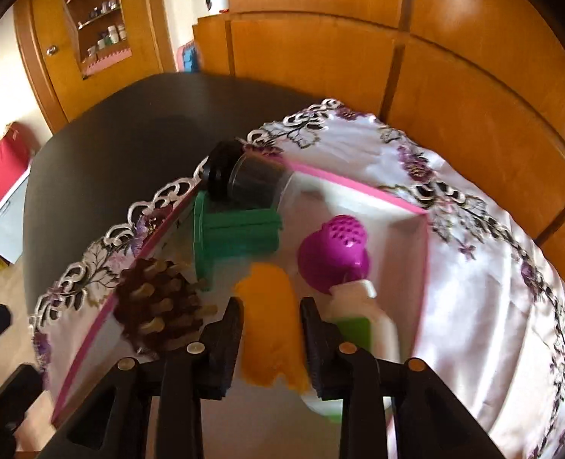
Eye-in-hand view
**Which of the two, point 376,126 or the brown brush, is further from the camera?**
Point 376,126, by depth.

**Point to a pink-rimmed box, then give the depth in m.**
356,188, 0.188 meters

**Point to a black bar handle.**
This photo doesn't show any black bar handle.

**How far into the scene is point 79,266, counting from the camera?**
About 0.167 meters.

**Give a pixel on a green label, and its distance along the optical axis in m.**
368,322, 0.104 meters

